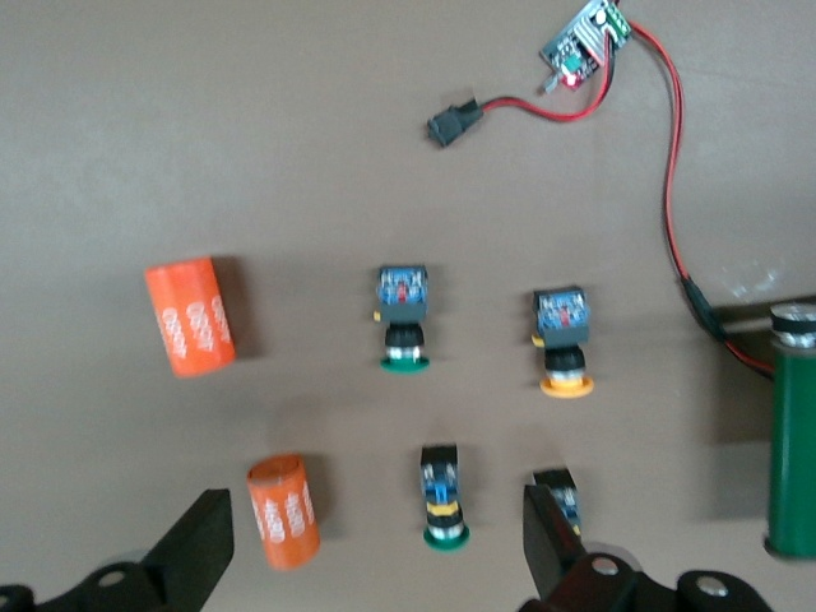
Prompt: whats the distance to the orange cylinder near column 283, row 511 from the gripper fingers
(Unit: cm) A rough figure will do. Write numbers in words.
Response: twenty-six centimetres

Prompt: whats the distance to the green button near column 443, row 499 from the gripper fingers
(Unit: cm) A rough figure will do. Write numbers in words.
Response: twenty-four centimetres

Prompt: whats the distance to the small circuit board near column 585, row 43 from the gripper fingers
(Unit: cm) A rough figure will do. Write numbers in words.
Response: thirty-one centimetres

